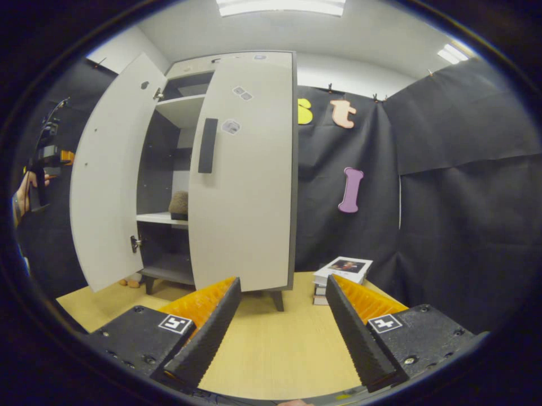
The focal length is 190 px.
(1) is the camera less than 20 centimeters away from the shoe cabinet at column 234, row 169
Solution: no
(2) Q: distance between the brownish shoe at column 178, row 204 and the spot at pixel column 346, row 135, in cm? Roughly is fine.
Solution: 104 centimeters
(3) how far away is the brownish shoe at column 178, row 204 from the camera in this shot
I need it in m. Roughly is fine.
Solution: 0.43 meters
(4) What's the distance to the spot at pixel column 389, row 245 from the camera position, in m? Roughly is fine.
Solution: 0.96 meters
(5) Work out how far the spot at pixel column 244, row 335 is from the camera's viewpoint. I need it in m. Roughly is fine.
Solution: 0.35 meters
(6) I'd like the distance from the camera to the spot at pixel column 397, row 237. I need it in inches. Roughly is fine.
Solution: 38 inches
